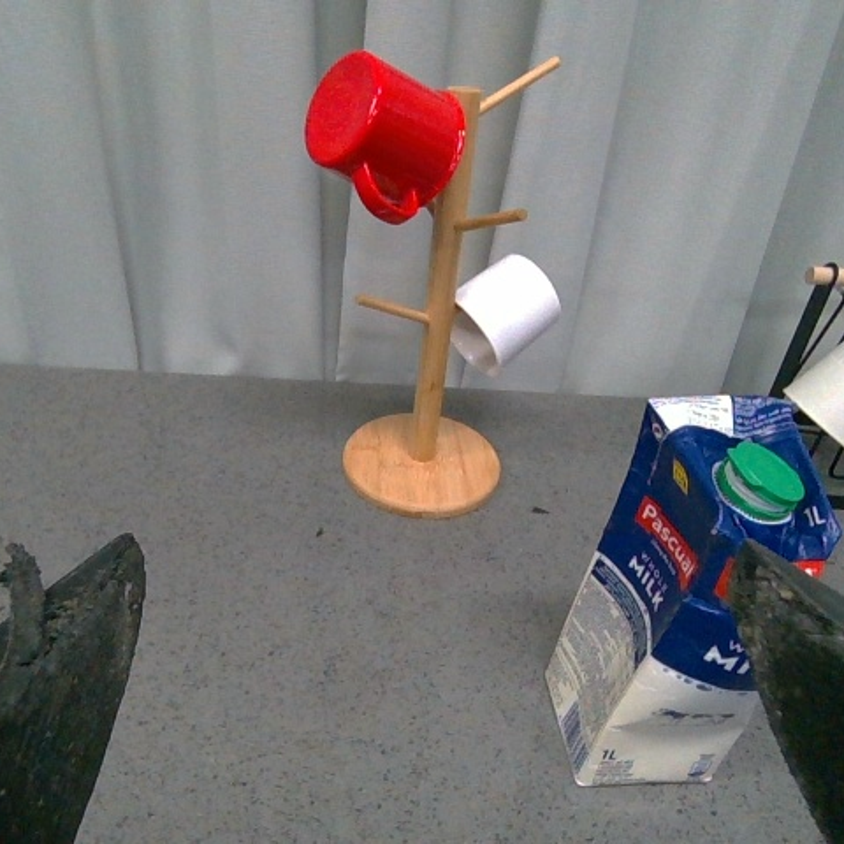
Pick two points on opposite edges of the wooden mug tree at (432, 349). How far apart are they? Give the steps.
Real span ~ 29.0 cm
Endpoints: (409, 514), (471, 89)
Span in pixels = sqrt((471 - 409)**2 + (514 - 89)**2) = 429 px
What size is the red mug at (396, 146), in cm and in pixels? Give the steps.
Real span ~ 9.2 cm
Endpoints: (310, 104), (450, 173)
Span in pixels = sqrt((450 - 310)**2 + (173 - 104)**2) = 156 px
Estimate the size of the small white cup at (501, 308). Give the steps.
Real span ~ 8.6 cm
Endpoints: (457, 349), (542, 273)
Span in pixels = sqrt((542 - 457)**2 + (349 - 273)**2) = 114 px
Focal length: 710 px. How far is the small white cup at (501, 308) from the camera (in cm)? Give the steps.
Distance from the camera = focal length * real span / span in pixels = 710 * 8.6 / 114 = 53.6 cm
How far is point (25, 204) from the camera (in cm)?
60.4
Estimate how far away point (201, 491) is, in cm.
54.3
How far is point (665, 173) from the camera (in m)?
0.585
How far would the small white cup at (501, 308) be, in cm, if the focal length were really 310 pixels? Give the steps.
Distance from the camera = focal length * real span / span in pixels = 310 * 8.6 / 114 = 23.4 cm
